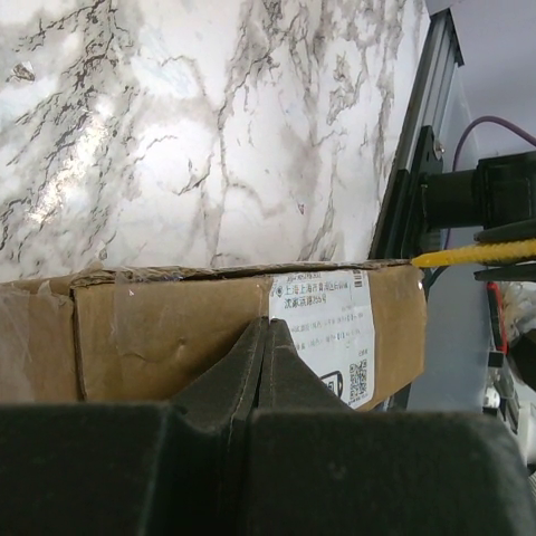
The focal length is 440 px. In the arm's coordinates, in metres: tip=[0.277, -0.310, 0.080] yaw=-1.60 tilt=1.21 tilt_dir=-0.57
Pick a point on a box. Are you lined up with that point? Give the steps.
Box: pixel (133, 334)
Where the gripper would land, going straight down: (137, 321)
Gap right in the image ≈ -0.051 m
Gap up in the image ≈ 0.002 m
Image right, in the arm's axes = (cos(yaw), sin(yaw)) = (cos(-1.60), sin(-1.60)) = (-0.029, -1.000)
Image up, in the arm's axes = (-sin(yaw), cos(yaw)) = (1.000, -0.029)
Move = gap right × image right + gap up × image up = -0.051 × (-0.029, -1.000) + 0.002 × (1.000, -0.029) = (0.003, 0.051) m
Target = tip + move = (0.277, -0.310) + (0.003, 0.051) = (0.280, -0.259) m
Distance to move = √(0.003² + 0.051²) = 0.051 m
Lined up (within 0.02 m)? 0.051 ≥ 0.02, so no
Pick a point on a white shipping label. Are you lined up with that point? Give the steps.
White shipping label: pixel (324, 306)
Where the gripper would land, going straight down: (137, 321)
Gap right in the image ≈ 0.039 m
Gap up in the image ≈ 0.007 m
Image right, in the arm's axes = (cos(yaw), sin(yaw)) = (cos(-1.60), sin(-1.60)) = (-0.029, -1.000)
Image up, in the arm's axes = (-sin(yaw), cos(yaw)) = (1.000, -0.029)
Move = gap right × image right + gap up × image up = 0.039 × (-0.029, -1.000) + 0.007 × (1.000, -0.029) = (0.006, -0.039) m
Target = tip + move = (0.277, -0.310) + (0.006, -0.039) = (0.283, -0.349) m
Distance to move = √(0.006² + (-0.039)²) = 0.039 m
Lined up (within 0.02 m)? 0.039 ≥ 0.02, so no
